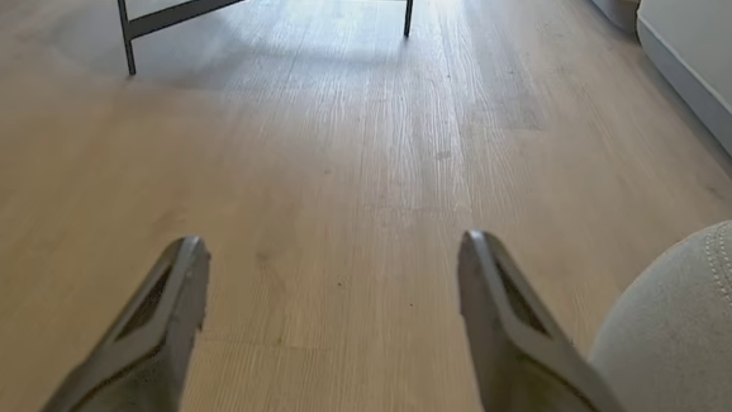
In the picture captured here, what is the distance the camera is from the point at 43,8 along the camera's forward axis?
1.651 meters

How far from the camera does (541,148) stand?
45.22 inches

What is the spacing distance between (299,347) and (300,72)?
0.781m

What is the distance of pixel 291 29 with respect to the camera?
5.213ft

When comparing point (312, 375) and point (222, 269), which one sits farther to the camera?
point (222, 269)

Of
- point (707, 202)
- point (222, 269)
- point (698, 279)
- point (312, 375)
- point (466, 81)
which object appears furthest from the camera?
point (466, 81)

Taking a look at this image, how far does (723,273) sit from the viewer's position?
383mm

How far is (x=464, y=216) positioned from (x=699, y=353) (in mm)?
616

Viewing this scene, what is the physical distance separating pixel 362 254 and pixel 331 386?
22.6 cm

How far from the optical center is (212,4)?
57.42 inches

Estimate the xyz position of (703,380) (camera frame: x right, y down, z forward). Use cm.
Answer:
(17.9, 9.2, 35.2)

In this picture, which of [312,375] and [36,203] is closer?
[312,375]

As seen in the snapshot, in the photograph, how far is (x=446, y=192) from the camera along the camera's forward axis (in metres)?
1.027

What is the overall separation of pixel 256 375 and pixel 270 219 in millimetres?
286

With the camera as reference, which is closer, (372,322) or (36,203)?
(372,322)

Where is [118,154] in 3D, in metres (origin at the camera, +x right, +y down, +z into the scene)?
(-0.436, -0.091, 1.081)

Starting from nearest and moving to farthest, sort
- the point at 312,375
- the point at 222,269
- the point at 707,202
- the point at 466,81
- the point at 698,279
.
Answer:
the point at 698,279 → the point at 312,375 → the point at 222,269 → the point at 707,202 → the point at 466,81

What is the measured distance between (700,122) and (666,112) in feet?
0.211

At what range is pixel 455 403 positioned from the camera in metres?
0.704

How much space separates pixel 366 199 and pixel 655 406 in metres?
0.652

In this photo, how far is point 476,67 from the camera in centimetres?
144.0

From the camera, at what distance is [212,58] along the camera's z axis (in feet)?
4.658

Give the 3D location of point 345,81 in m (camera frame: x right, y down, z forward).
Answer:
(-0.044, -0.271, 1.355)
